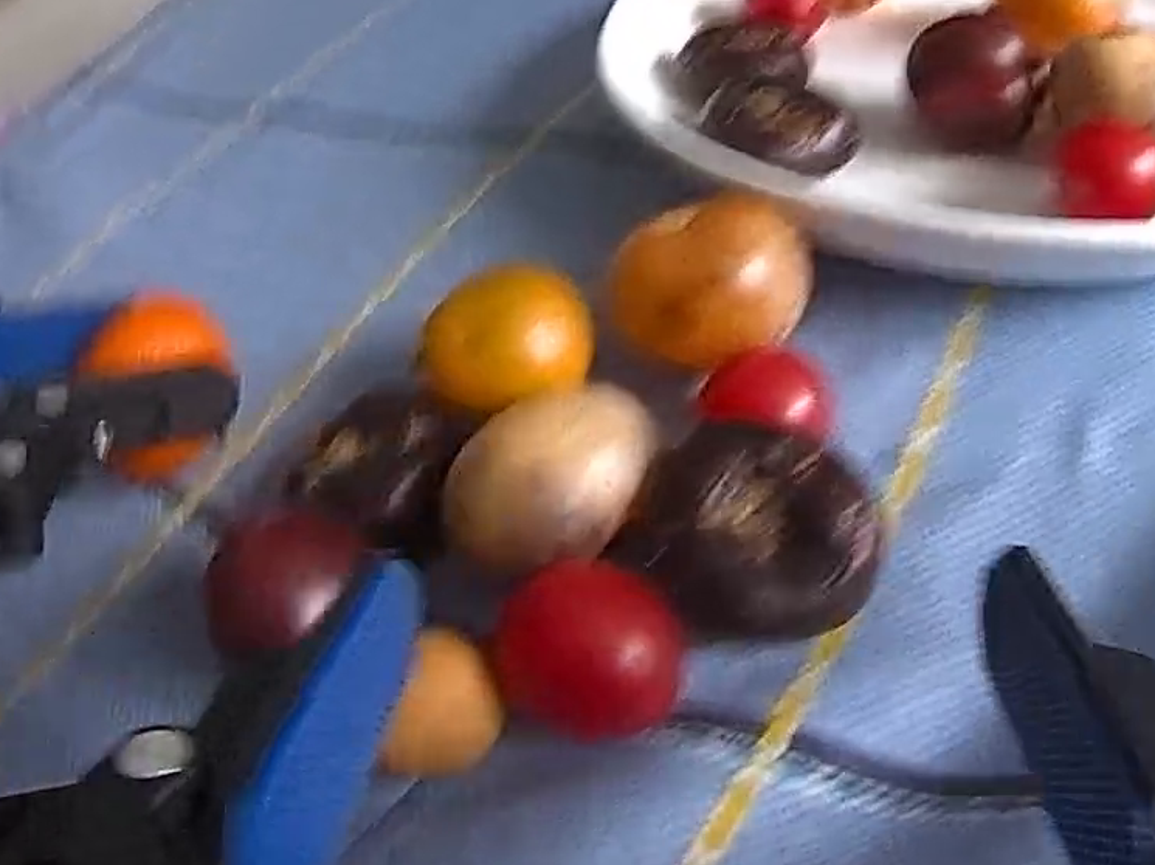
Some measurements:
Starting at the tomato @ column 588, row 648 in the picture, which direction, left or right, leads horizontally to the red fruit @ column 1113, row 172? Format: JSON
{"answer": "right"}
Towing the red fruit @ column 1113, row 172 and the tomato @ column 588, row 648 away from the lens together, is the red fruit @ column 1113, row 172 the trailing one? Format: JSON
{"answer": "no"}
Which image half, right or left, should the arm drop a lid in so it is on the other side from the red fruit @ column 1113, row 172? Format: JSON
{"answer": "left"}
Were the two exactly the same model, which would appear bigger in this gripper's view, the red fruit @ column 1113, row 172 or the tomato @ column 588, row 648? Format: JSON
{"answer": "the tomato"}
